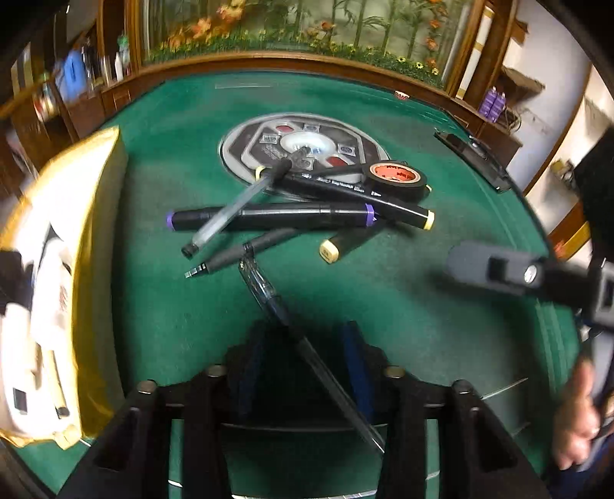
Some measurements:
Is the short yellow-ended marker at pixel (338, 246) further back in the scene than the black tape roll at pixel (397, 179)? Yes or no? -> no
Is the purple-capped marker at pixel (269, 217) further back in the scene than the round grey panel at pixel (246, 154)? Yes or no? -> no
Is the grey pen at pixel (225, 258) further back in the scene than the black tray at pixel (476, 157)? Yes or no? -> no
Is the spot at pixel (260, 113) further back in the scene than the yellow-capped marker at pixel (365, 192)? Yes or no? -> yes
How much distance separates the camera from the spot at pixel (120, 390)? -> Looks like 8.8 cm.
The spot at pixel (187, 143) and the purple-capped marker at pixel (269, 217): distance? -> Looks like 18.1 cm.
